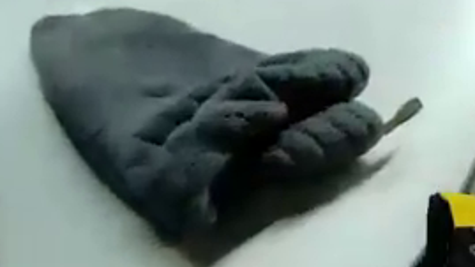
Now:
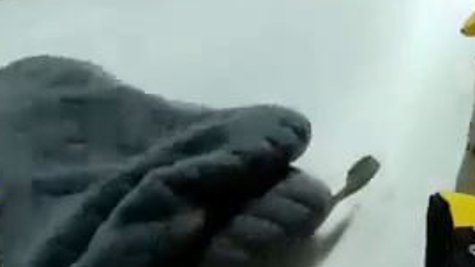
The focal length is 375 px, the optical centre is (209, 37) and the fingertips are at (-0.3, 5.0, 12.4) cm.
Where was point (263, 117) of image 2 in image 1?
[332, 54]
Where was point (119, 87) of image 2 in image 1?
[198, 33]
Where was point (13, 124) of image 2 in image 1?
[100, 51]
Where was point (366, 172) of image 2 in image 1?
[412, 110]
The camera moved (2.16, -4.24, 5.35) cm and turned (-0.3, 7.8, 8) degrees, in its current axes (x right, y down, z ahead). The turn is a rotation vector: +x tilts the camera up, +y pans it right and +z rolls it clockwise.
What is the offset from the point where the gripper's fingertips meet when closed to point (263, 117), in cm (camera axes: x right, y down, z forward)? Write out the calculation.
In image 1: (332, 54)
Lens distortion: small
Without the rotation = (332, 54) rotated by (0.3, -7.8, -8) degrees = (279, 38)
Disparity in y = 38 - 117 = -79 px
Pixels from centre = 38 - 37 = 1 px
Depth = (focal length × move down - pixels from centre × move ahead) / disparity = (375 × (-4.24) - 1 × 5.35) / (-79) = (-1590 - 5.35) / (-79) = -1595.35 / (-79) = 20.2 cm
Right of the camera = (x - centre x) × depth / focal length = (263 - 209) × 20.2 / 375 = 2.9 cm
Down from the camera = (y - centre y) × depth / focal length = (117 - 37) × 20.2 / 375 = 4.3 cm
Offset = (right, down, depth) - fingertips = (2.9, 4.3, 20.2) - (-0.3, 5.0, 12.4) = (3.2, -0.7, 7.8) cm
Would closing now pinch that exact spot? no
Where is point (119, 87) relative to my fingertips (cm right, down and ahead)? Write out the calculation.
In image 1: (198, 33)
Lens distortion: small
Without the rotation = (198, 33) rotated by (0.3, -7.8, -8) degrees = (146, 36)
Disparity in y = 36 - 87 = -51 px
Pixels from centre = 36 - 37 = -1 px
Depth = (focal length × move down - pixels from centre × move ahead) / disparity = (375 × (-4.24) - (-1) × 5.35) / (-51) = (-1590 - (-5.35)) / (-51) = -1584.65 / (-51) = 31.1 cm
Right of the camera ≈ -7.6 cm
Down from the camera ≈ 4.2 cm
Offset = (right, down, depth) - fingertips = (-7.6, 4.2, 31.1) - (-0.3, 5.0, 12.4) = (-7.3, -0.8, 18.7) cm
Would closing now pinch that exact spot? no
